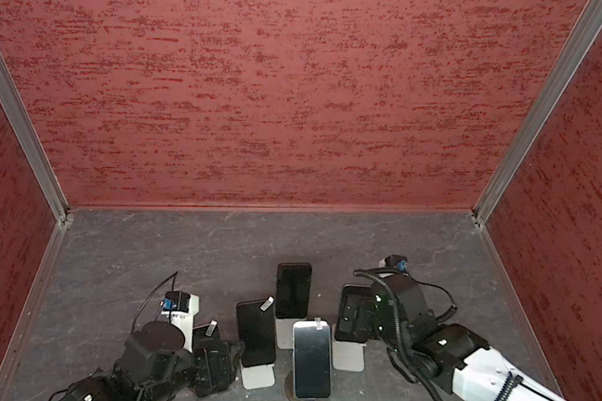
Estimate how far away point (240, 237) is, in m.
1.182
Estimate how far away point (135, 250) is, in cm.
114.5
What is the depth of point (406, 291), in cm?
61.5
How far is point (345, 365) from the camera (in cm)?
93.0
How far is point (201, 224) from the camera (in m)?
1.206
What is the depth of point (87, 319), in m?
1.025
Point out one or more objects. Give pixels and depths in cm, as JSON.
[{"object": "rear black phone", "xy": [293, 278], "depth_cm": 107.3}]
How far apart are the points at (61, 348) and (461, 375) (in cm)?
80.0
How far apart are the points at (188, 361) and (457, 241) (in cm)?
85.3
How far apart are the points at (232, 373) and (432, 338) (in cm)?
29.1
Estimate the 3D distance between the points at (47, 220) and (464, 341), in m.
1.083
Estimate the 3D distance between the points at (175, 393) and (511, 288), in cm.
94.2
